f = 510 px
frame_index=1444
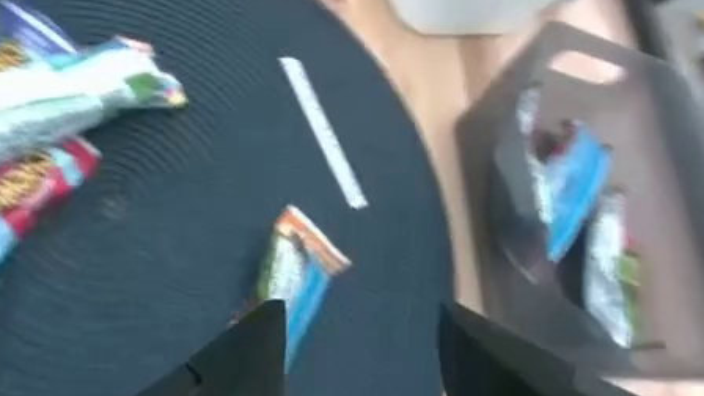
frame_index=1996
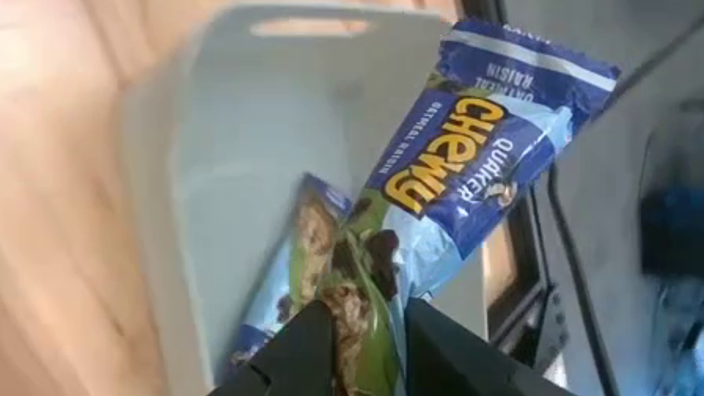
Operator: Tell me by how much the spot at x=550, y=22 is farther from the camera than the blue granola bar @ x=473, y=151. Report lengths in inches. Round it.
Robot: 86 in
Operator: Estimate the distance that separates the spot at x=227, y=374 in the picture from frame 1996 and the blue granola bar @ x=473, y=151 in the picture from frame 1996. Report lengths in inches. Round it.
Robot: 7 in
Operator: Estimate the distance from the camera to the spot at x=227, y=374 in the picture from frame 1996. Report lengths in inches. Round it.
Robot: 9 in
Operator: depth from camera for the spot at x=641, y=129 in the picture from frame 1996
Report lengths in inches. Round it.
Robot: 119 in
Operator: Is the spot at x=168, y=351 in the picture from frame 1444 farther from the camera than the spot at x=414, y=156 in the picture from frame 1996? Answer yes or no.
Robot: yes
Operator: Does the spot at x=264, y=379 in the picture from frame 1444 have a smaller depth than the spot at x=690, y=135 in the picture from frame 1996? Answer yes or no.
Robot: yes
